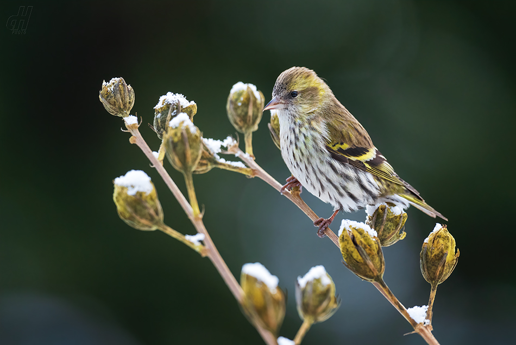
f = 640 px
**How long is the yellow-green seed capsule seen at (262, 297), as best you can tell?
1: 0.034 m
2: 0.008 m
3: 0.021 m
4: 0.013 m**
1

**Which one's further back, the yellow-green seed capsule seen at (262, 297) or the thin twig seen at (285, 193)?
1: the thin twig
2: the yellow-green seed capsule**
1

